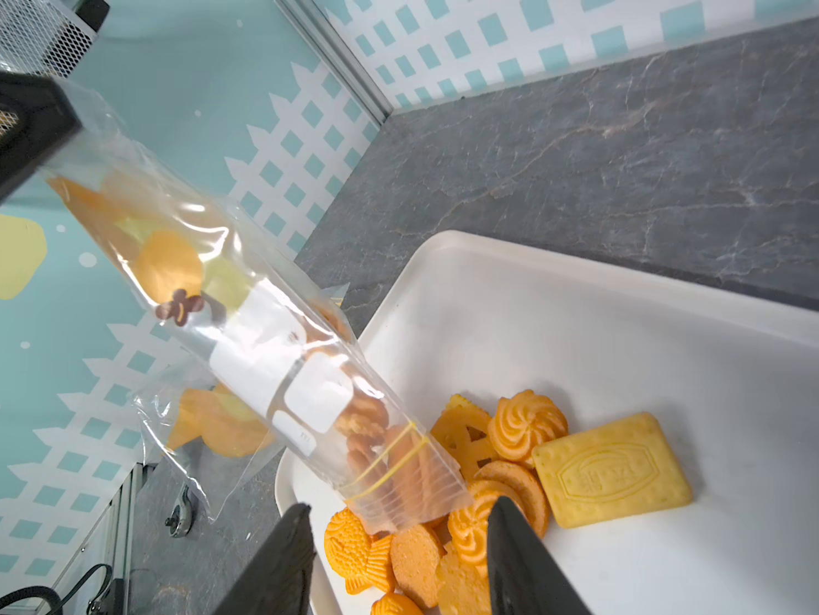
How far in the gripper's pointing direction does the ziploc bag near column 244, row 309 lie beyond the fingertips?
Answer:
The fingertips would draw even with the ziploc bag near column 244, row 309 after a forward move of 6.5 centimetres.
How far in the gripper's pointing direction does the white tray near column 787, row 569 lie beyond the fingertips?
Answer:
The fingertips would draw even with the white tray near column 787, row 569 after a forward move of 1.9 centimetres.
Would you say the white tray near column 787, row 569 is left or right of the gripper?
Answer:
The side of the gripper that the white tray near column 787, row 569 is on is the right.
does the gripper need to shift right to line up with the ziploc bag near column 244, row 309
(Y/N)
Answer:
N
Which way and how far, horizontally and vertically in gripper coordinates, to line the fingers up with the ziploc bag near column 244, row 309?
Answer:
Aligning the claw with the ziploc bag near column 244, row 309 in the gripper's own frame takes 5.9 centimetres to the left and 2.8 centimetres up.
